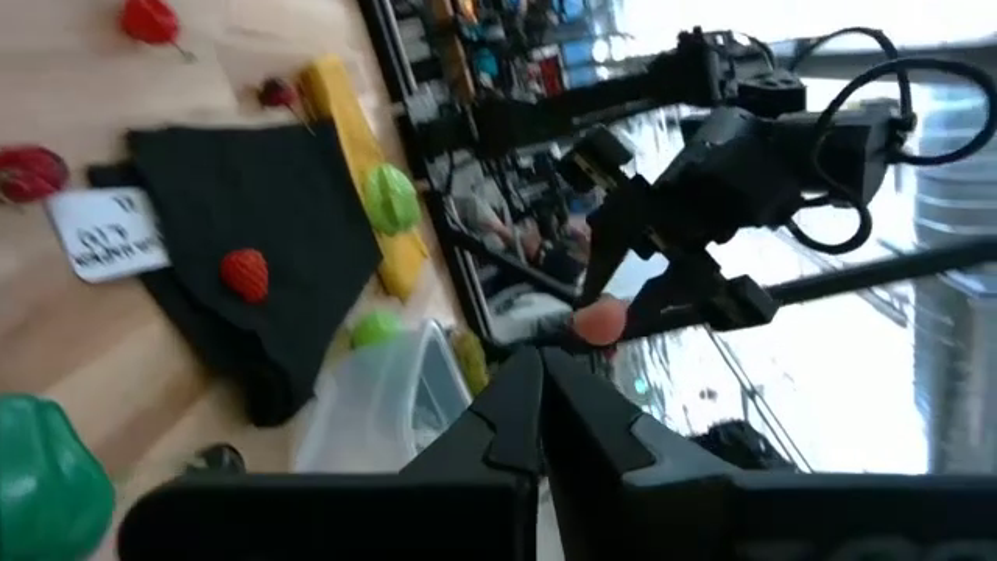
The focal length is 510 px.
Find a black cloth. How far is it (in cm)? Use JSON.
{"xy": [251, 187], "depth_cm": 31.4}
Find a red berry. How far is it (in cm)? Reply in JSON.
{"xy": [243, 264], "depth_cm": 27.1}
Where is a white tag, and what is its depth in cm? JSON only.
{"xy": [102, 217], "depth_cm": 21.0}
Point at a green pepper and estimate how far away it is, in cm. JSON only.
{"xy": [56, 490], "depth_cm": 13.7}
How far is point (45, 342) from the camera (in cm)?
18.1
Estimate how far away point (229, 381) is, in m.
0.264
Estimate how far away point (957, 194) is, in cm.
185.2
